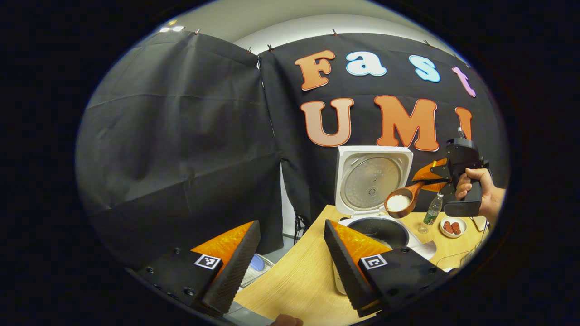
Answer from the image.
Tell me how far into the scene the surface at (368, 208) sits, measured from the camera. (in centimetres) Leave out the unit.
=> 42.7
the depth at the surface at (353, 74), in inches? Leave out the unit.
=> 23.2
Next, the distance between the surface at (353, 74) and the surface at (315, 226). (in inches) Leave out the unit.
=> 36.4
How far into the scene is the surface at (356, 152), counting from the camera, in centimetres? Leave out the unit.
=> 33.8
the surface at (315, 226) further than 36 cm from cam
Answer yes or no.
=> yes
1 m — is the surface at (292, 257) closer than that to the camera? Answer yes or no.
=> yes
